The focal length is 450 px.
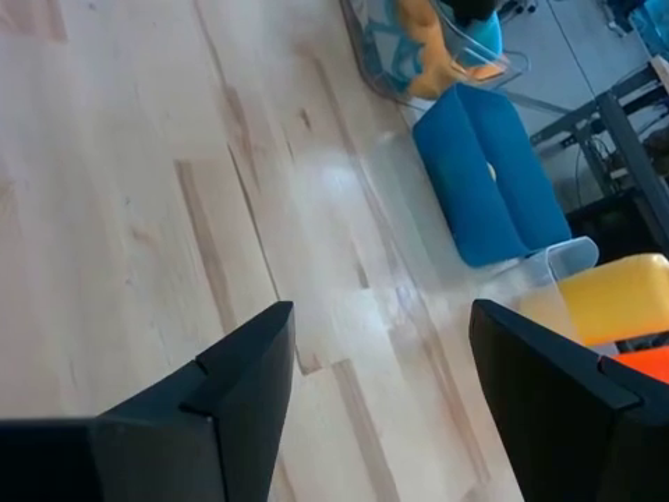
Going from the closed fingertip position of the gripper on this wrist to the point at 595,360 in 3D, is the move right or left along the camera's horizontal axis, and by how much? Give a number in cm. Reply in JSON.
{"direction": "right", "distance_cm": 2.8}

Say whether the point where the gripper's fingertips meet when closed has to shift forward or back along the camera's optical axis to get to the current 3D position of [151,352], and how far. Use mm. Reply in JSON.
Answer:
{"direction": "forward", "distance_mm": 133}

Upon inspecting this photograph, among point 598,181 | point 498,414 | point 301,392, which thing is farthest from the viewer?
point 598,181

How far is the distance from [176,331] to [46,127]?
0.13m

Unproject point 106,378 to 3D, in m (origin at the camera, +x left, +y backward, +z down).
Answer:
(0.111, -0.225, 0.062)

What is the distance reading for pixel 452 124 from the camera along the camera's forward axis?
44.2cm

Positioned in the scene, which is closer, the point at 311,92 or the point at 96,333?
the point at 96,333

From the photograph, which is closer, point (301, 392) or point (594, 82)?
point (301, 392)

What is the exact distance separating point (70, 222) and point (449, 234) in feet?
1.10

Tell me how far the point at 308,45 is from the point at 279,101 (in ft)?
0.30

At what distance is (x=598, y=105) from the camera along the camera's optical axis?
2.72 metres

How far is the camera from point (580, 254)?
0.47 metres

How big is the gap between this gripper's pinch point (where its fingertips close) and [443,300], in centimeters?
31.8

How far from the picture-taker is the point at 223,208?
0.30m

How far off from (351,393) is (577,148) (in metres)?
3.48

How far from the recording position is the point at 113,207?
0.26 m

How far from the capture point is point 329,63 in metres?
0.44

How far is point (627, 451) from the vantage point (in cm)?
5.5

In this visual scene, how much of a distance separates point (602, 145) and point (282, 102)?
3196 mm

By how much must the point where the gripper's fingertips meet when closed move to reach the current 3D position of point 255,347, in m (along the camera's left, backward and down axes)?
(0.028, 0.029, -0.001)

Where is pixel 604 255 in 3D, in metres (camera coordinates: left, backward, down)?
(-1.500, -2.458, 0.027)

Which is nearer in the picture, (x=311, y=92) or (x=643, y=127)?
(x=311, y=92)

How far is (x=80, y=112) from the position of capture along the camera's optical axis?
266 mm

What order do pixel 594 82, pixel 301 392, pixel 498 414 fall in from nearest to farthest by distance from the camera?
pixel 498 414
pixel 301 392
pixel 594 82

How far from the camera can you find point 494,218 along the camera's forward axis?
1.376 feet

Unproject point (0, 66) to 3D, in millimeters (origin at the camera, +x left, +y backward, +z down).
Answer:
(180, -248, -100)

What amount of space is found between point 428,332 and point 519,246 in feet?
0.38
